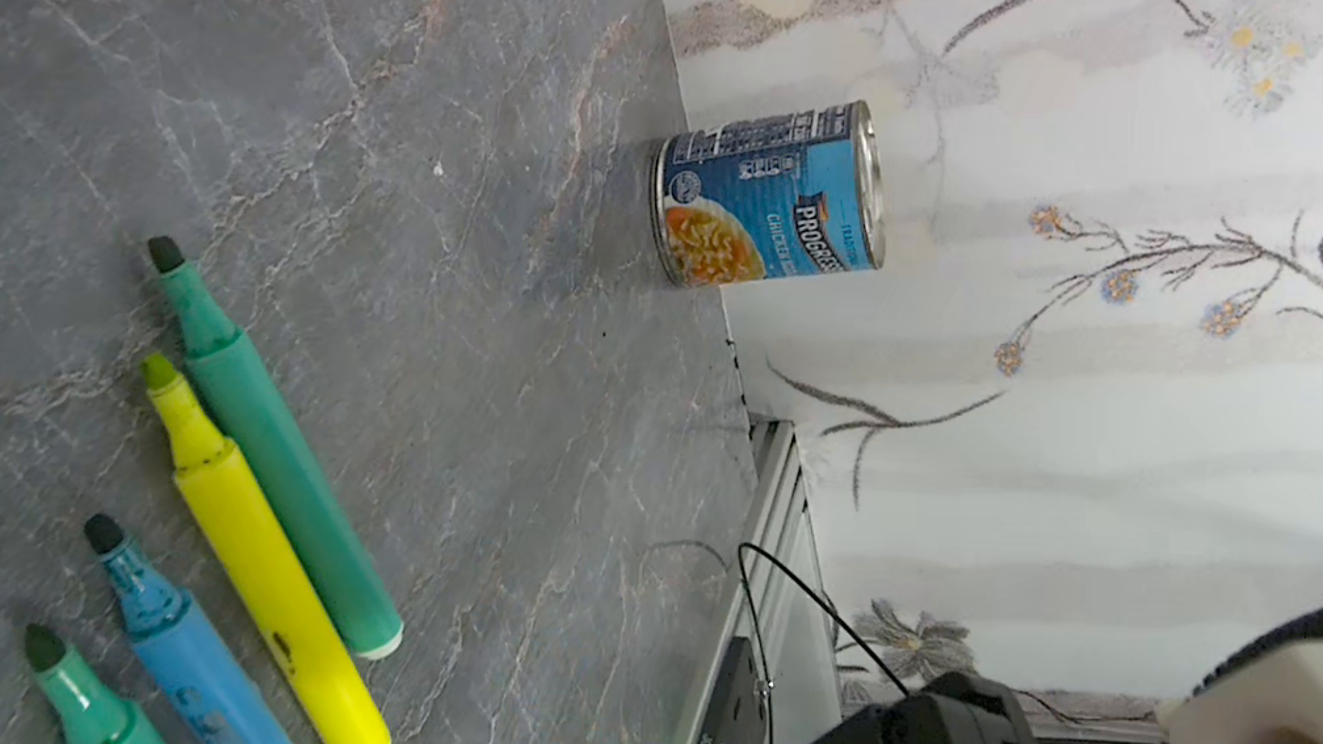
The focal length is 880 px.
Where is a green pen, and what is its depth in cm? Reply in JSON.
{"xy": [229, 373], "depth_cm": 20.3}
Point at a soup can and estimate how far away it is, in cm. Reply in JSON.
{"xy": [763, 188], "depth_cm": 45.1}
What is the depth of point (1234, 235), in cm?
55.0
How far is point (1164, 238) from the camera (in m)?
0.57
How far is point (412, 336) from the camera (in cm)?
28.4
